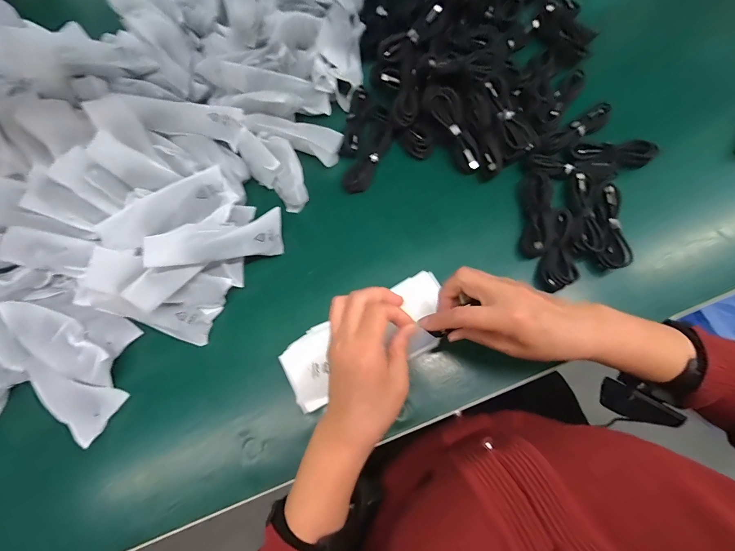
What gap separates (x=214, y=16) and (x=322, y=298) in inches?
18.05

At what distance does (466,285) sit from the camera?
28.9cm

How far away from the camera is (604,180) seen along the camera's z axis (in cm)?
42.5

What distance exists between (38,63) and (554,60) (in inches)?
27.57

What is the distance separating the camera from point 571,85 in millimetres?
462

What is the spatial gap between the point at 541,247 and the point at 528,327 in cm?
17.1

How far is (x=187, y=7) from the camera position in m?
0.49

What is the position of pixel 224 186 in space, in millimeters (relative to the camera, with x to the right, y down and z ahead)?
(-189, -118, 426)

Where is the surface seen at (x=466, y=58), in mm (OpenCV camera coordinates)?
(139, -306, 456)

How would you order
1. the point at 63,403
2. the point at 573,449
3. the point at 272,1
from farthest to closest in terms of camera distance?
the point at 272,1 → the point at 63,403 → the point at 573,449

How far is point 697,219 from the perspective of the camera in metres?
0.72

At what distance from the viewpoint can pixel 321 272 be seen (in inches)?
19.79

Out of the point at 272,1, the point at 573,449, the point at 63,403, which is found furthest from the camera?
the point at 272,1

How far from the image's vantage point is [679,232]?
0.77 m

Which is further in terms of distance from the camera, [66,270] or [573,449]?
[66,270]

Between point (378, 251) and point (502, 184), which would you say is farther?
point (378, 251)

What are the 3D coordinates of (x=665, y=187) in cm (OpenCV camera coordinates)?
(66.3, -19.5, 72.1)

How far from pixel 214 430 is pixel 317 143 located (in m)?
0.38

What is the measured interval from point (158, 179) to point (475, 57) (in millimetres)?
458

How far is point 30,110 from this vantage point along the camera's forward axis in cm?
37.2

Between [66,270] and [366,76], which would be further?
[366,76]

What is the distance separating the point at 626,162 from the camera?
43.2 centimetres

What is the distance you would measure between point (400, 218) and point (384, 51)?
23.9cm
